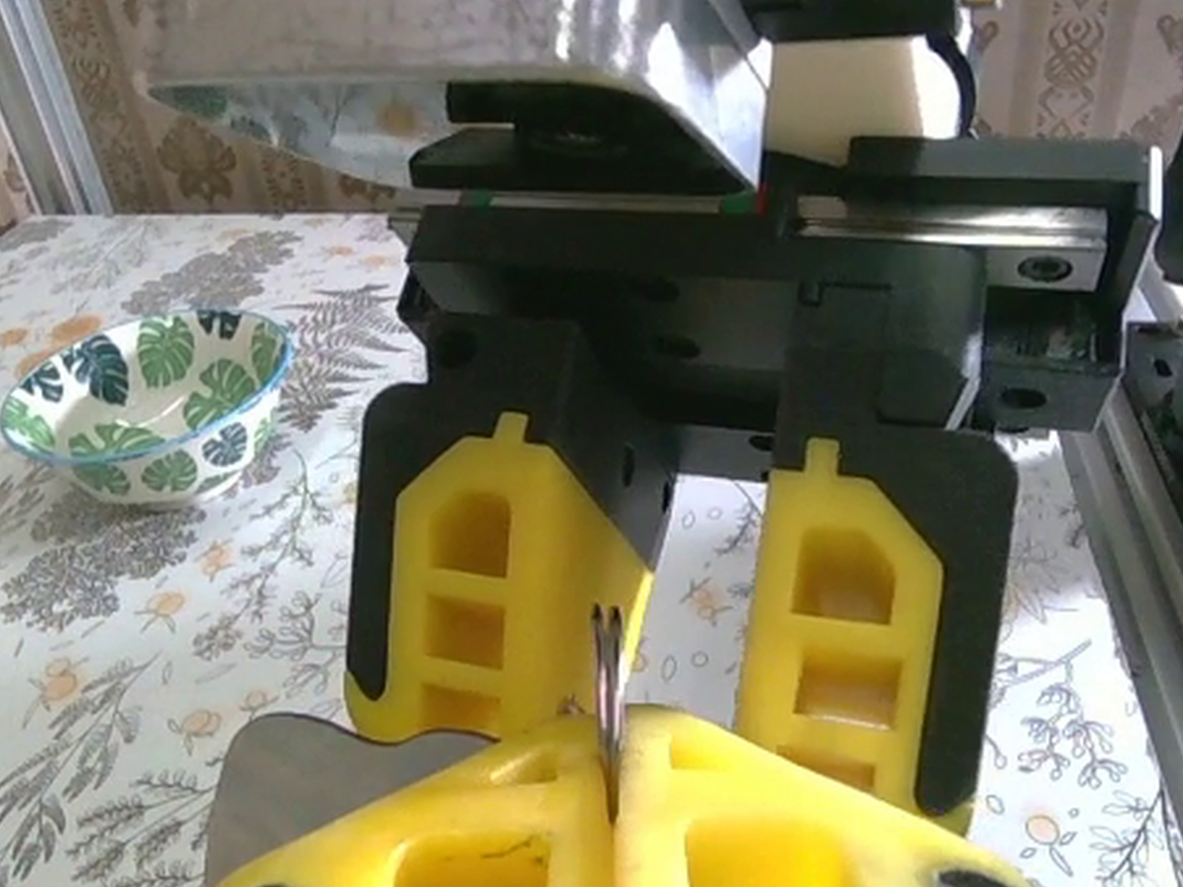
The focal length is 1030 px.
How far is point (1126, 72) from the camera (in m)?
0.627
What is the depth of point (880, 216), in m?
0.124
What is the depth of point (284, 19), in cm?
7.3
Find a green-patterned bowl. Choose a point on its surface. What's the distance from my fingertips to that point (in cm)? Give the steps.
Where the fingertips would meet: pixel (616, 764), depth ≈ 9.4 cm
Green-patterned bowl: pixel (145, 397), depth ≈ 49.1 cm
Ahead = object depth − fingertip depth = 49.1 − 9.4 = 39.7 cm
Right of the fingertips ≈ -21.9 cm
Down from the fingertips ≈ -3.1 cm
Distance = √(ahead² + right² + down²) = √(39.7² + (-21.9)² + (-3.1)²) = 45.4 cm
